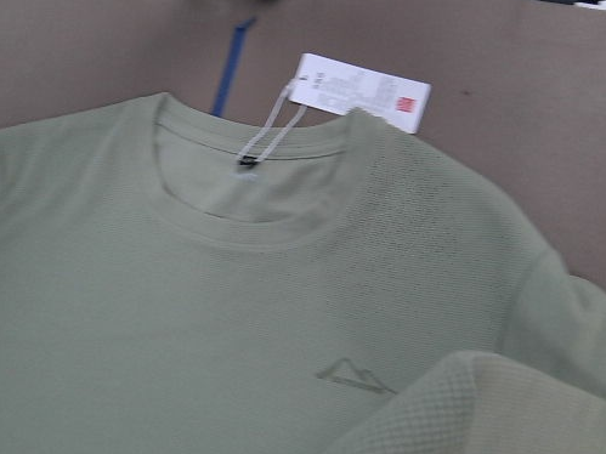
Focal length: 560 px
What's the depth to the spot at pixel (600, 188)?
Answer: The spot at pixel (600, 188) has a depth from the camera of 0.398 m.
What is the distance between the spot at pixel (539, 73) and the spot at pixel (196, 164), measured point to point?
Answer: Straight-line distance, the spot at pixel (539, 73) to the spot at pixel (196, 164): 0.267 m.
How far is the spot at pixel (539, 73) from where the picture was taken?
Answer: The camera sees the spot at pixel (539, 73) at a depth of 0.418 m.
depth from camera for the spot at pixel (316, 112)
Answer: In camera coordinates, the spot at pixel (316, 112) has a depth of 0.441 m.
